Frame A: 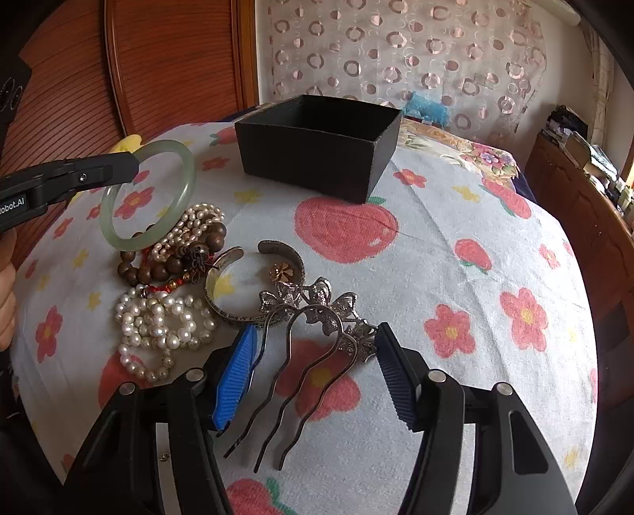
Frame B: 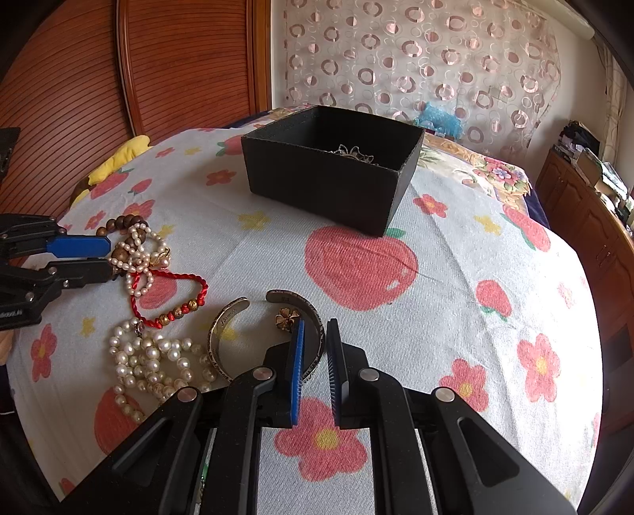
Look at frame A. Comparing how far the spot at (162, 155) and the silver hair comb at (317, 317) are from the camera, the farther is the spot at (162, 155).
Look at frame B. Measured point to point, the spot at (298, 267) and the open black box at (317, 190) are 60 millimetres apart.
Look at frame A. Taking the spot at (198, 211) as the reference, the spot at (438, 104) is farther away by 1243 millimetres.
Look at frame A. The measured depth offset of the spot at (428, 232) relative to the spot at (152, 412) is 120 millimetres.
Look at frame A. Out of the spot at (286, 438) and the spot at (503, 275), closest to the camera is the spot at (286, 438).
